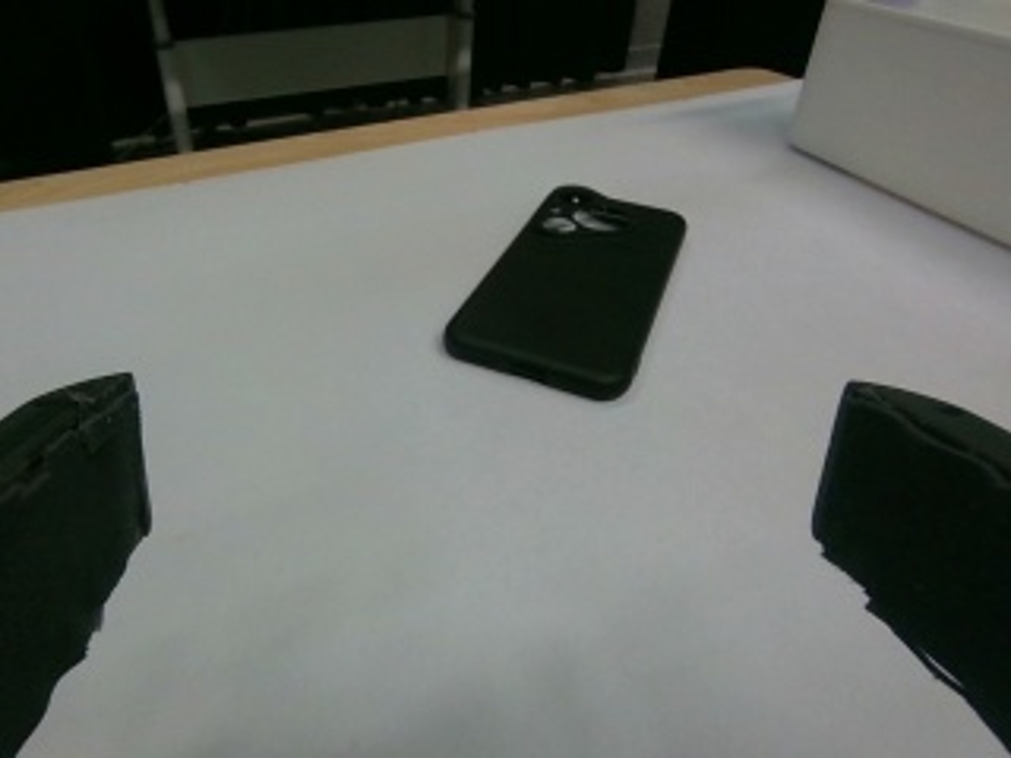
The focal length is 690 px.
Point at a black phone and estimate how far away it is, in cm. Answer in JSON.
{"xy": [548, 323], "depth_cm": 28.7}
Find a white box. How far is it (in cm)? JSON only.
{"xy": [946, 86], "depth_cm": 36.7}
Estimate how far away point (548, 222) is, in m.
0.354
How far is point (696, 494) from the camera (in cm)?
22.9
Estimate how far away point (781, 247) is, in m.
0.362
